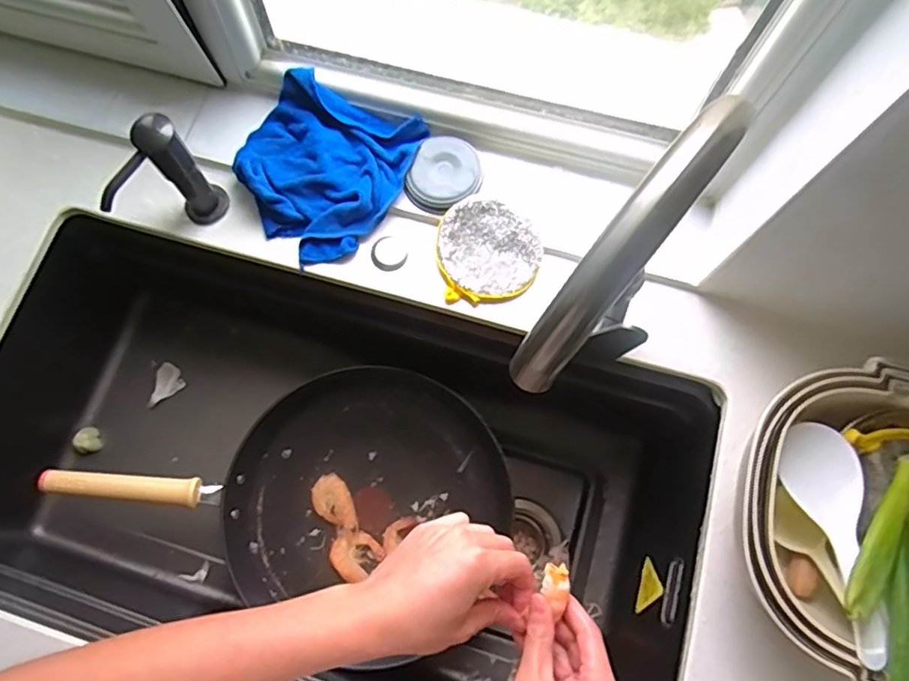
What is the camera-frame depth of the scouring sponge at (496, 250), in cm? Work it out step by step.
Edge pixels: (477, 195), (477, 304)
True size across the view ~ 10.9 cm
Size in the image = 304 - 195 = 109 px
Focal length ~ 580 px
Depth = focal length * true size / size in the image = 580 * 10.9 / 109 = 58.0 cm
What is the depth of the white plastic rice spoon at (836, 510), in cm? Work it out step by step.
Edge pixels: (787, 431), (887, 656)
True size across the view ~ 18.5 cm
Size in the image = sqrt((887 - 787)**2 + (656 - 431)**2) = 246 px
Depth = focal length * true size / size in the image = 580 * 18.5 / 246 = 43.6 cm
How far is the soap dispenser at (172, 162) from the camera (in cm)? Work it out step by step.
Edge pixels: (101, 197), (229, 197)
True size across the view ~ 12.2 cm
Size in the image = 229 - 101 = 128 px
Depth = focal length * true size / size in the image = 580 * 12.2 / 128 = 55.3 cm
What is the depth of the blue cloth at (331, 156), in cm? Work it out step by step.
Edge pixels: (389, 121), (301, 267)
True size across the view ~ 17.3 cm
Size in the image = sqrt((389 - 301)**2 + (267 - 121)**2) = 170 px
Depth = focal length * true size / size in the image = 580 * 17.3 / 170 = 59.0 cm
